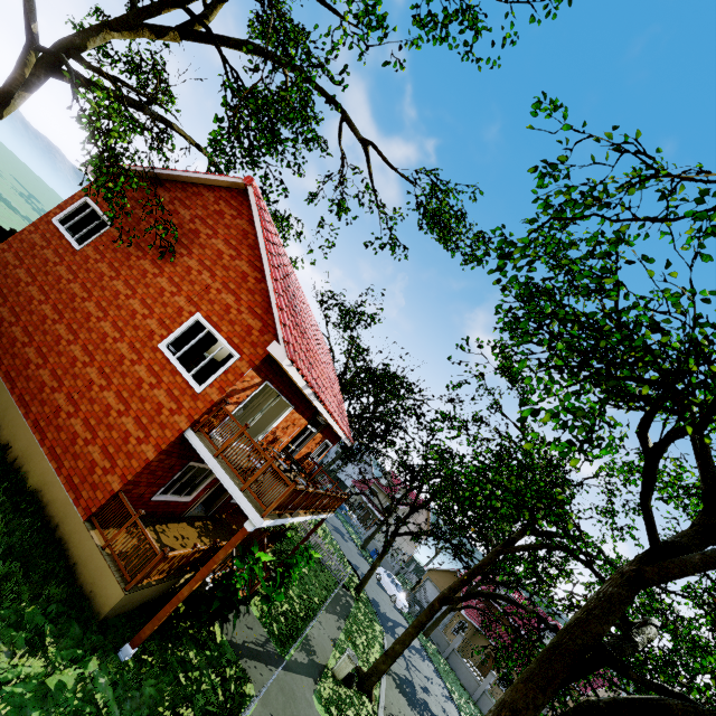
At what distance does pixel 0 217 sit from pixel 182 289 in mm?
28563

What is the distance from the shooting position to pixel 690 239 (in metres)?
4.99

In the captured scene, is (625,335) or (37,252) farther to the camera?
(37,252)

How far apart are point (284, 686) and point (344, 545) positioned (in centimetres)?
2563

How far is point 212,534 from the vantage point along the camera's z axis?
12.7 m

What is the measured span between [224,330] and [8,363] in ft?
20.7

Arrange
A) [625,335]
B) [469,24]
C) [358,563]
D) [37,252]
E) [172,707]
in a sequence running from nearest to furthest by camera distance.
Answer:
[625,335] → [172,707] → [469,24] → [37,252] → [358,563]

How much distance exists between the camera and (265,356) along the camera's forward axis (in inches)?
370

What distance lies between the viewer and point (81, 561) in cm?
793

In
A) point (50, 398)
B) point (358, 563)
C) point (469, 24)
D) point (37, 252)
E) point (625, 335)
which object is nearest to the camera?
point (625, 335)

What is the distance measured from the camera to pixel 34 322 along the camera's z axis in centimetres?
1061

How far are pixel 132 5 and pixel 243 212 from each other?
284 inches

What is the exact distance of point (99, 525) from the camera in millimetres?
8258

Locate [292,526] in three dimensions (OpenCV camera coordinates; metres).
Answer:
(-4.51, 11.60, 24.66)

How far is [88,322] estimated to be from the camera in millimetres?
10398

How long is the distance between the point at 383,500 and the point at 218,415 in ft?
167

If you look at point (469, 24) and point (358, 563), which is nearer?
point (469, 24)

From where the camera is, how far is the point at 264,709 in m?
9.55

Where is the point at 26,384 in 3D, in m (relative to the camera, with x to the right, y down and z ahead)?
(-9.10, 0.72, 9.82)

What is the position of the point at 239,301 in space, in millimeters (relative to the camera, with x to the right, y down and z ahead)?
(-3343, -1600, 10141)

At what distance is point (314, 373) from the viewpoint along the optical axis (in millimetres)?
12539

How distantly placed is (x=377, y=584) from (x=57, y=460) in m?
32.3

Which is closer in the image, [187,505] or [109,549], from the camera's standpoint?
[109,549]
